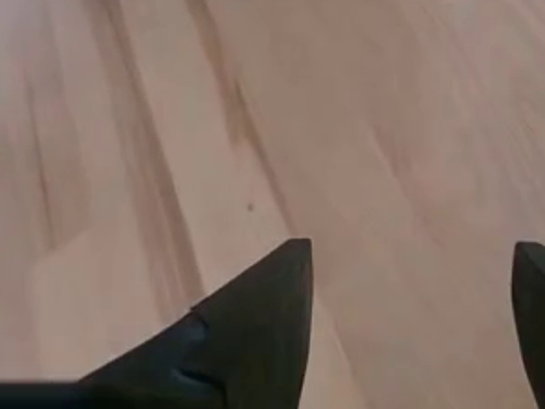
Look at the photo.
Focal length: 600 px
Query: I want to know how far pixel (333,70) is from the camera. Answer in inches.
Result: I'd say 10.0 in.
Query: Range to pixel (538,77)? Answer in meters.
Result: It's 0.208 m away.
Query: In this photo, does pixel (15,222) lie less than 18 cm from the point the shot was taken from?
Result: No
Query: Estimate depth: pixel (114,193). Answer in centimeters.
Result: Roughly 30.1 cm.
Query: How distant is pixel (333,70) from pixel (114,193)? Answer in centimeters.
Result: Just about 12.4 cm.
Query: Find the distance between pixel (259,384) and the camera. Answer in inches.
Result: Approximately 2.8 in.
